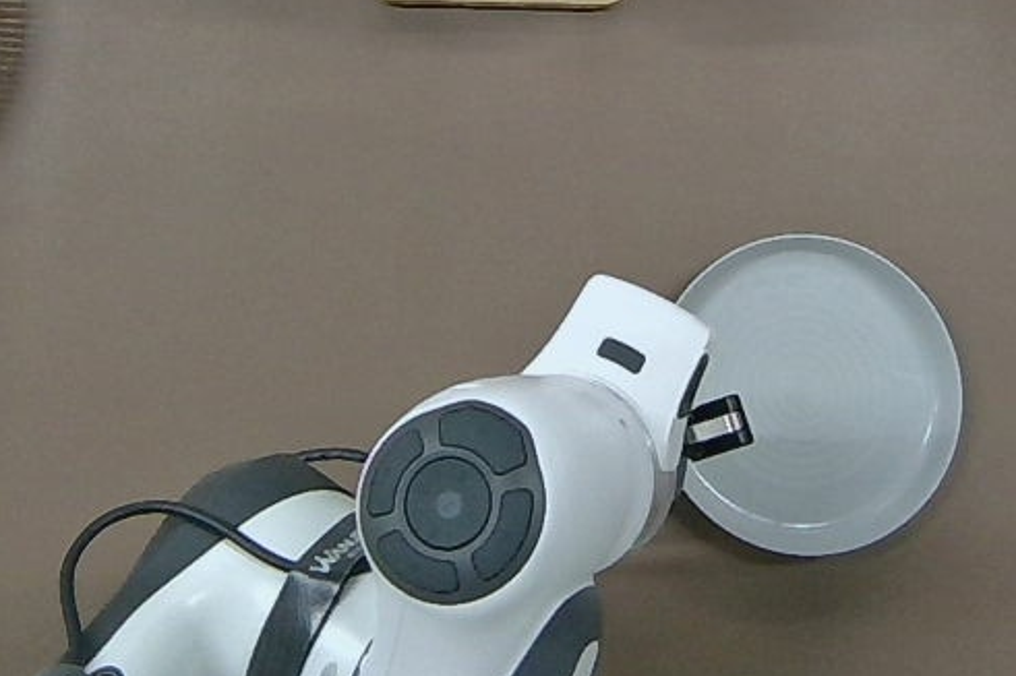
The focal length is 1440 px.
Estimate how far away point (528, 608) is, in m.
0.520
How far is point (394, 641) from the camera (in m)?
0.516
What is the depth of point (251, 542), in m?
0.567
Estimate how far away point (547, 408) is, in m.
0.538
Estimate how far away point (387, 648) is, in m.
0.519
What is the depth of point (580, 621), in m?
0.549
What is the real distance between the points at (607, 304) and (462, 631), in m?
0.186
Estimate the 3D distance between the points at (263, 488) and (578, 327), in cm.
15.6
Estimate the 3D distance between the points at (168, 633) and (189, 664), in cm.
2.0
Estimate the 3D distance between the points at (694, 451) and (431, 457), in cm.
24.5
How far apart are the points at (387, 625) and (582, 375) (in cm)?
15.9
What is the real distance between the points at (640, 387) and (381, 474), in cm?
15.8
